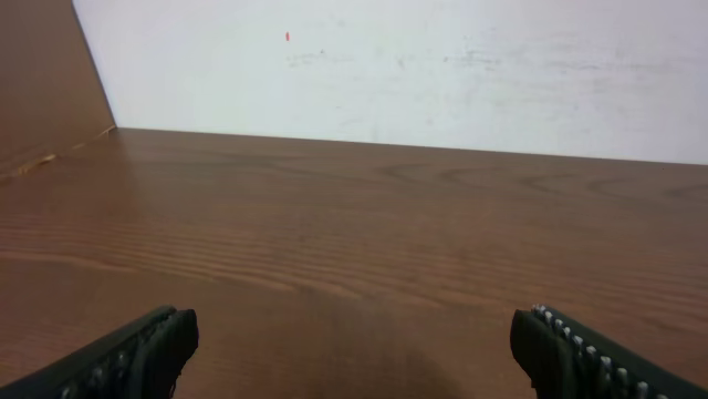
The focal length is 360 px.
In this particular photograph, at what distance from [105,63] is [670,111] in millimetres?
909

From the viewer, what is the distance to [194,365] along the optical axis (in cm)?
26.6

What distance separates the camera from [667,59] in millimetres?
498

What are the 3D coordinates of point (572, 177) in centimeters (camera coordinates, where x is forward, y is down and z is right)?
(52.5, -3.2, 31.7)

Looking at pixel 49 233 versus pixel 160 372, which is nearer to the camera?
pixel 160 372

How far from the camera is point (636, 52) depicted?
1.636ft

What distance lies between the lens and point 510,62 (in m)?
0.527

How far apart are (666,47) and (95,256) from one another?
0.756m

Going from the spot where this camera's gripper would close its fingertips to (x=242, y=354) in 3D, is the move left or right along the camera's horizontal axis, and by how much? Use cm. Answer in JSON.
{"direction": "left", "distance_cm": 8.7}

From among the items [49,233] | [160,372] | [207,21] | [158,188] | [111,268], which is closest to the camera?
[160,372]

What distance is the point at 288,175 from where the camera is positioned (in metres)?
0.518

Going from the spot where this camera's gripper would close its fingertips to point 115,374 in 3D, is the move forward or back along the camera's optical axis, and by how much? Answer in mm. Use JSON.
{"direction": "back", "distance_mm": 31}

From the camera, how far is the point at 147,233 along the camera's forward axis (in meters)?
0.400

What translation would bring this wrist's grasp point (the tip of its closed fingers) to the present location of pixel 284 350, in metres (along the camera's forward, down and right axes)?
(0.183, 0.083, -0.055)

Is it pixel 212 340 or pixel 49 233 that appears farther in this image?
pixel 49 233

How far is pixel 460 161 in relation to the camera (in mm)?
568

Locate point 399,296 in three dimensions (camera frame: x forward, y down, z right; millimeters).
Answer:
(326, 87, 39)

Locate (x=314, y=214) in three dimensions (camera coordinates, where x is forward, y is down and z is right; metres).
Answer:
(0.436, 0.018, -0.051)

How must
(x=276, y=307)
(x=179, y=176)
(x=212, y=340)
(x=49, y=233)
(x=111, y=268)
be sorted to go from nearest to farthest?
(x=212, y=340) → (x=276, y=307) → (x=111, y=268) → (x=49, y=233) → (x=179, y=176)

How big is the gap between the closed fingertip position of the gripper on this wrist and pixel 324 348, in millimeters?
204

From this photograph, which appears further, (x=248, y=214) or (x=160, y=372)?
(x=248, y=214)

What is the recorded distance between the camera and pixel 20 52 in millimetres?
497

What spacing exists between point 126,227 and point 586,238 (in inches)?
20.61

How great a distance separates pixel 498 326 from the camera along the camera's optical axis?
300 millimetres

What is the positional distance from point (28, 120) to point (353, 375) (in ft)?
1.944

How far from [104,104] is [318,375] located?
2.102ft

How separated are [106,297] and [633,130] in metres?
0.721
